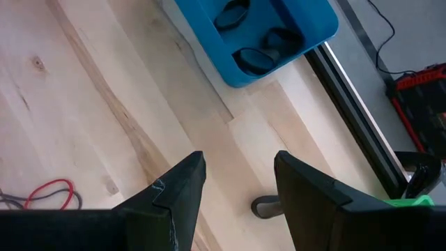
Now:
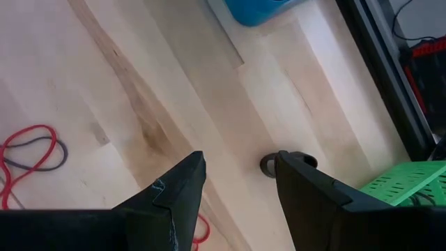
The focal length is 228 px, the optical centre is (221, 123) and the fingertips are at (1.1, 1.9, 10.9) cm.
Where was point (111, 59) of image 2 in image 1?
[122, 121]
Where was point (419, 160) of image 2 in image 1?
[395, 198]
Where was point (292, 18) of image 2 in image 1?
[273, 79]
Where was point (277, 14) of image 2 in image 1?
[261, 77]
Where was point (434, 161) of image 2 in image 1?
[407, 199]
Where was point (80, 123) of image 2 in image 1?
[93, 175]
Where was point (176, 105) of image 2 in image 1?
[176, 157]
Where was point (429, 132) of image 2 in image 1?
[401, 173]
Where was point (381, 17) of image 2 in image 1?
[347, 76]
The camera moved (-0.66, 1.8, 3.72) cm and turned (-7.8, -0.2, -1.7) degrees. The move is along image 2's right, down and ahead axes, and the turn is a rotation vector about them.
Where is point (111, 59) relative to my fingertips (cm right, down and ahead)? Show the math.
Same point in image 1: (122, 121)
Lens distortion: small
Without the rotation = (122, 121) rotated by (7.8, 0.2, 1.7) degrees = (122, 87)
Disparity in y = 87 - 59 = 28 px
Pixels from centre = 87 - 123 = -36 px
Depth = (focal length × move down - pixels from centre × move ahead) / disparity = (228 × 1.8 - (-36) × 3.72) / 28 = (410.4 - (-133.92)) / 28 = 544.32 / 28 = 19.4 cm
Right of the camera = (x - centre x) × depth / focal length = (111 - 221) × 19.4 / 228 = -9.4 cm
Down from the camera = (y - centre y) × depth / focal length = (59 - 123) × 19.4 / 228 = -5.4 cm
From the fingertips = (right, down, depth) - fingertips = (-9.4, -5.4, 19.4) - (1.1, 1.9, 10.9) = (-10.5, -7.3, 8.5) cm
Between the fingers? no
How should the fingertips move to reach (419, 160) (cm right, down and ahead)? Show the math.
Same point in image 1: (395, 198)
Lens distortion: small
Without the rotation = (395, 198) rotated by (7.8, 0.2, 1.7) degrees = (388, 170)
Disparity in x = 388 - 419 = -31 px
Pixels from centre = 388 - 221 = 167 px
Depth = (focal length × move right - pixels from centre × move ahead) / disparity = (228 × (-0.66) - 167 × 3.72) / (-31) = (-150.48 - 621.24) / (-31) = -771.72 / (-31) = 24.9 cm
Right of the camera ≈ 21.9 cm
Down from the camera ≈ 4.1 cm
From the fingertips = (right, down, depth) - fingertips = (21.9, 4.1, 24.9) - (1.1, 1.9, 10.9) = (20.8, 2.2, 14.0) cm
Between the fingers? no
